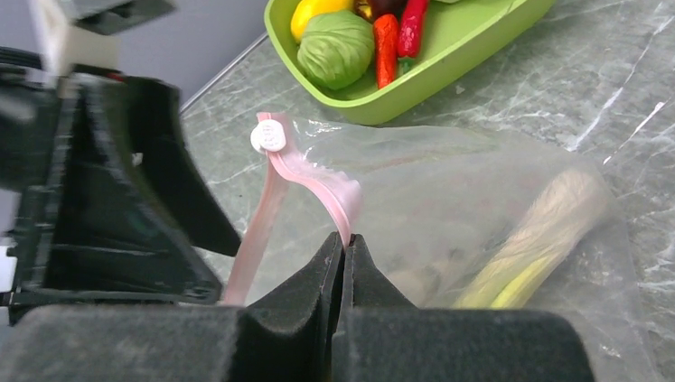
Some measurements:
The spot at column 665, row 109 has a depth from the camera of 14.8in.
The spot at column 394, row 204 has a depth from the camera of 16.7in.
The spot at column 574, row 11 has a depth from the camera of 18.2in.
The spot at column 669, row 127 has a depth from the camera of 14.4in.
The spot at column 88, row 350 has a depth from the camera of 1.3in.
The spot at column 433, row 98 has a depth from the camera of 19.0in.
